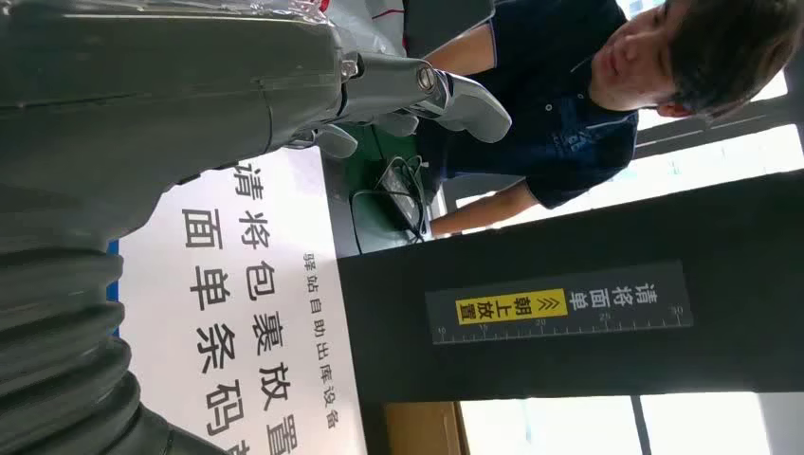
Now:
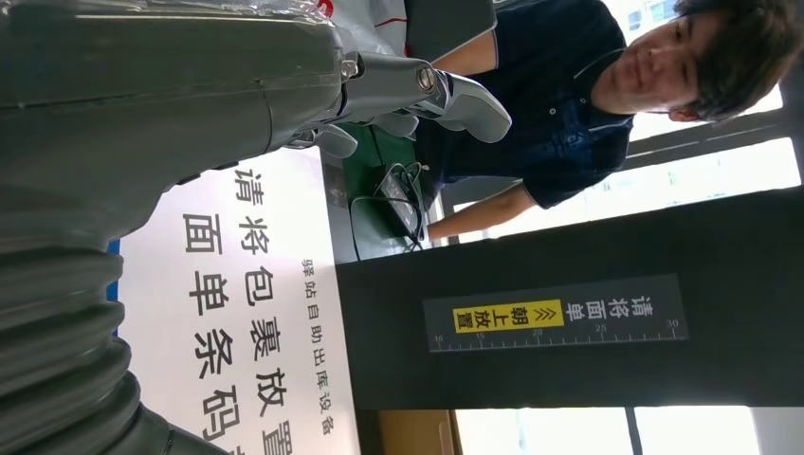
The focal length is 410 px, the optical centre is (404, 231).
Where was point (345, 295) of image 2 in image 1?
[347, 289]
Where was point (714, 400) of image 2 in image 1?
[720, 387]
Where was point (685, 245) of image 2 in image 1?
[688, 232]
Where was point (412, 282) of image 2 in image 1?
[415, 274]
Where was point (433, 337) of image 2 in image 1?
[436, 329]
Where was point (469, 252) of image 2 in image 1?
[472, 242]
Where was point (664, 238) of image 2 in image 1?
[667, 224]
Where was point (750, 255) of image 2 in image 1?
[755, 240]
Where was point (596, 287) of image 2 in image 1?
[600, 275]
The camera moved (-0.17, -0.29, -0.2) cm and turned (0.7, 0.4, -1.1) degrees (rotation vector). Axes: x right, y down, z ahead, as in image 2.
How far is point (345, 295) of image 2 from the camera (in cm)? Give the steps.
Match in image 1: (347, 289)
Lens distortion: small
Without the rotation = (347, 289) rotated by (-0.7, -0.4, 1.1) degrees = (343, 293)
Disparity in x = 343 - 345 = -2 px, too small to triangulate
Depth ≈ 43.1 cm
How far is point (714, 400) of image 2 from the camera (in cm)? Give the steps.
Match in image 1: (720, 387)
Lens distortion: small
Without the rotation = (720, 387) rotated by (-0.7, -0.4, 1.1) degrees = (714, 398)
Disparity in y = 398 - 400 = -2 px, too small to triangulate
Depth ≈ 29.7 cm
